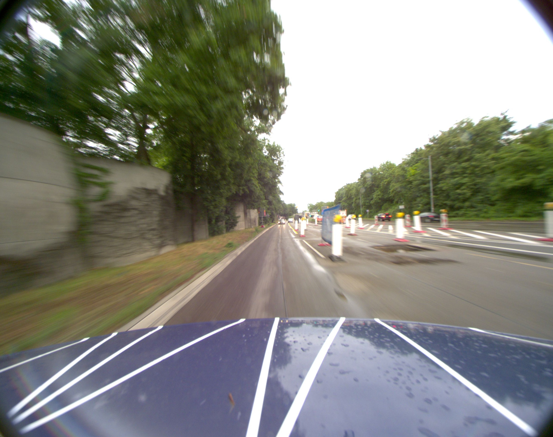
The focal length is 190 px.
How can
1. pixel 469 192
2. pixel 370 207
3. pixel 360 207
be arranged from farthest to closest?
pixel 360 207 → pixel 370 207 → pixel 469 192

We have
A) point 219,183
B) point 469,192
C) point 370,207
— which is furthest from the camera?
point 370,207

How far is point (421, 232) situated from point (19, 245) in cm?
1959

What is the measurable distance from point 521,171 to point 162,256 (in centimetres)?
3354

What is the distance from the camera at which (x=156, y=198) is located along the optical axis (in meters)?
9.27

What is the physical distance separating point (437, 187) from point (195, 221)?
3792 cm

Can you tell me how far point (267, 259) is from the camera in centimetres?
801

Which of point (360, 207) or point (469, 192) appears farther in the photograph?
point (360, 207)

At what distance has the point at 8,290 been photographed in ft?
14.4

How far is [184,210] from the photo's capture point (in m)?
13.8

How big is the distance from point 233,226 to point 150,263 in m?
14.9

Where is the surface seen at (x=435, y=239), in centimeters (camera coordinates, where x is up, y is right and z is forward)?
(-110, 948, 1163)

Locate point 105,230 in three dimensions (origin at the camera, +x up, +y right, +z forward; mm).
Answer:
(-409, -6791, 7661)

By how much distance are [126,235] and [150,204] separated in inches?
66.6

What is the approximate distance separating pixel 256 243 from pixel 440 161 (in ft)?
104

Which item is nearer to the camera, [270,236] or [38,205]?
[38,205]

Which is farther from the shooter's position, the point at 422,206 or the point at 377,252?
the point at 422,206

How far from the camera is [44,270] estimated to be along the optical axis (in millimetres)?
5071

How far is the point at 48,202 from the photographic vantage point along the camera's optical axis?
17.4ft

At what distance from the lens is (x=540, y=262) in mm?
5914

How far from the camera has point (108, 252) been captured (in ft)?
25.2

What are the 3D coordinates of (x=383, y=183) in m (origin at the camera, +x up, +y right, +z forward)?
(9.73, 28.17, 51.48)

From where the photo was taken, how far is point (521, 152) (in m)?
20.0
